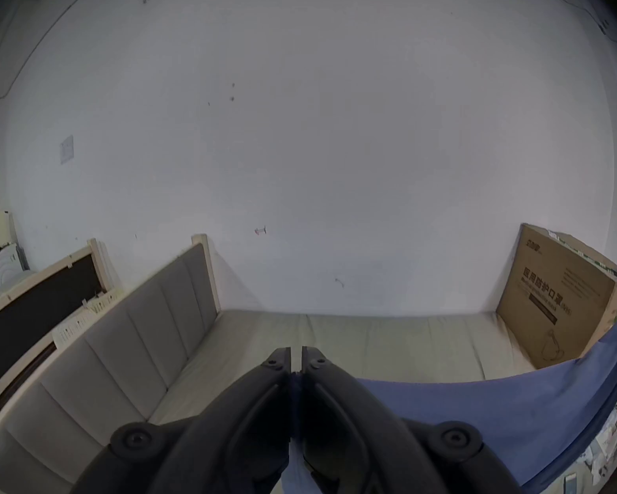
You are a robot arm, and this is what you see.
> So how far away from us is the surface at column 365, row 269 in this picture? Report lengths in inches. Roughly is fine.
around 36 inches
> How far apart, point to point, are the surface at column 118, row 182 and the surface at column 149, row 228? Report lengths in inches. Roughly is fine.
around 13 inches
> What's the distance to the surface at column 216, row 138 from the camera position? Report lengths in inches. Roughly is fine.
around 31 inches
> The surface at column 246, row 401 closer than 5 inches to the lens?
yes
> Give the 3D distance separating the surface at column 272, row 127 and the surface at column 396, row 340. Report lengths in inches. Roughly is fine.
around 38 inches
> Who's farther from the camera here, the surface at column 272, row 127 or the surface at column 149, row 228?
the surface at column 149, row 228
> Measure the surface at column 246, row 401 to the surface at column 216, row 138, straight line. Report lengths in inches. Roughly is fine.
around 37 inches
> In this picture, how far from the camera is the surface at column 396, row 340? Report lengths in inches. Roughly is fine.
around 32 inches
